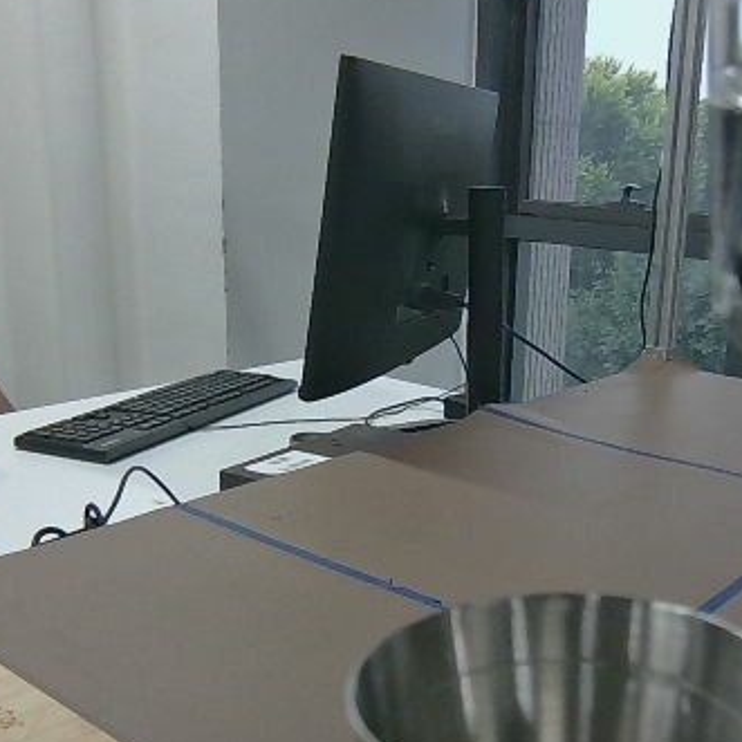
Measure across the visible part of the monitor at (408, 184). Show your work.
Real span ≈ 31.0 cm
Opposite edges: (386, 371), (422, 75)
Span in the image = √((422 - 386)² + (371 - 75)²) = 298 px
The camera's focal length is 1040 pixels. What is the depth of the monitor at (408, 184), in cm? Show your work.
Depth = focal length × real span / span in the image = 1040 × 31.0 / 298 = 108.2 cm
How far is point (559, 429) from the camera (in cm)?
107.6
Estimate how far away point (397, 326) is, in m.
1.163
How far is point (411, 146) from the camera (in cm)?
107.5
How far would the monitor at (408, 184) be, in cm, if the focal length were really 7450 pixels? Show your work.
Depth = focal length × real span / span in the image = 7450 × 31.0 / 298 = 775.0 cm
